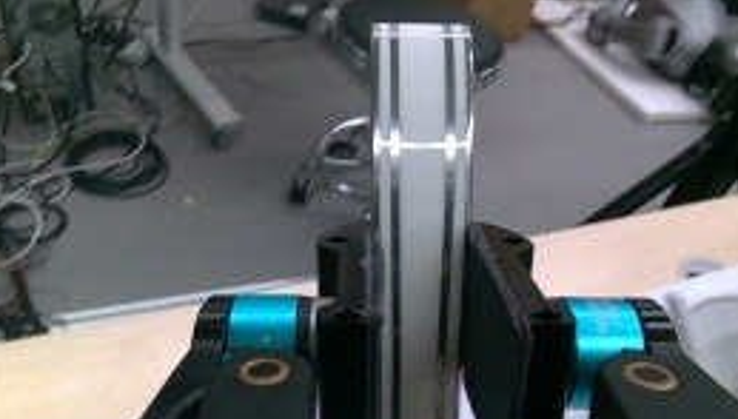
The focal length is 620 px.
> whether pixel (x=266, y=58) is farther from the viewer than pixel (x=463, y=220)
Yep
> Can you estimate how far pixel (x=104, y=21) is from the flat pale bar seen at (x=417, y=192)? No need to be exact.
1.85 metres
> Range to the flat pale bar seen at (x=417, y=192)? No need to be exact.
0.09 metres
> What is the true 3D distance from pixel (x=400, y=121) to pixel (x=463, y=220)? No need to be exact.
0.02 metres
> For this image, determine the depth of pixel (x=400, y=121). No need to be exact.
0.09 metres
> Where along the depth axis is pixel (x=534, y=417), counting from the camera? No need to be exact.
0.07 metres
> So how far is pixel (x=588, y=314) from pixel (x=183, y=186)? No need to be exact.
1.35 metres
